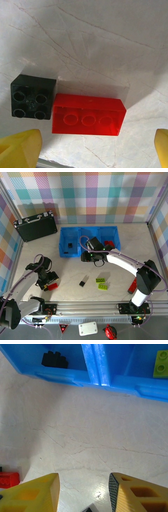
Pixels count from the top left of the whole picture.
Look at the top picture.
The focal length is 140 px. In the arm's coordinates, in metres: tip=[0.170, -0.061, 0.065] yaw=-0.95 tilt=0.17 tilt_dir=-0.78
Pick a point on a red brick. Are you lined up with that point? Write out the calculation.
Red brick: at (88, 115)
Spot straight below the gripper: (91, 108)
Error right in the picture: about -0.003 m
Error up in the picture: about -0.006 m
Picture right, in the arm's axes = (cos(yaw), sin(yaw)) = (cos(-0.95), sin(-0.95)) = (0.582, -0.813)
Picture up, in the arm's axes = (-sin(yaw), cos(yaw)) = (0.813, 0.582)
Move = error right * picture right + error up * picture up = -0.003 * (0.582, -0.813) + (-0.006) * (0.813, 0.582) = (-0.007, -0.001) m
Goal = tip + move = (0.170, -0.061) + (-0.007, -0.001) = (0.163, -0.062) m
Distance to move = sqrt((-0.007)^2 + (-0.001)^2) = 0.007 m
Lined up (within 0.02 m)? 0.007 < 0.02, so yes
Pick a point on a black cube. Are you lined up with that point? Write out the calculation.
Black cube: at (32, 97)
Spot straight below the gripper: (91, 108)
Error right in the picture: about -0.048 m
Error up in the picture: about 0.015 m
Picture right, in the arm's axes = (cos(yaw), sin(yaw)) = (cos(-0.95), sin(-0.95)) = (0.582, -0.813)
Picture up, in the arm's axes = (-sin(yaw), cos(yaw)) = (0.813, 0.582)
Move = error right * picture right + error up * picture up = -0.048 * (0.582, -0.813) + 0.015 * (0.813, 0.582) = (-0.016, 0.048) m
Goal = tip + move = (0.170, -0.061) + (-0.016, 0.048) = (0.154, -0.013) m
Distance to move = sqrt((-0.016)^2 + 0.048^2) = 0.051 m
Lined up (within 0.02 m)? 0.051 >= 0.02, so no
